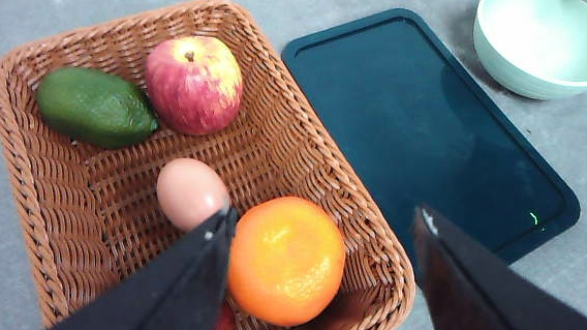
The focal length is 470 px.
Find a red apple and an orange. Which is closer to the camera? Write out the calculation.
Red apple: at (192, 71), depth ≈ 33.6 cm
Orange: at (288, 247), depth ≈ 28.4 cm
Comparison: 28.4 < 33.6
Answer: orange
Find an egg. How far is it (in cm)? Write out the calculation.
Pixel: (192, 191)
Endpoints: (161, 205), (218, 176)
Apparent size = sqrt((218 - 161)^2 + (205 - 176)^2) = 64 px
True size ≈ 4.2 cm
Distance = focal length * true size / apparent size = 470 * 4.2 / 64 = 30.8 cm
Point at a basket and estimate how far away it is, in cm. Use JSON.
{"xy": [93, 221], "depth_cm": 33.1}
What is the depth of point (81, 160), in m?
0.36
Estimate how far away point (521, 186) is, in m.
0.41
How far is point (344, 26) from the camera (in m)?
0.49
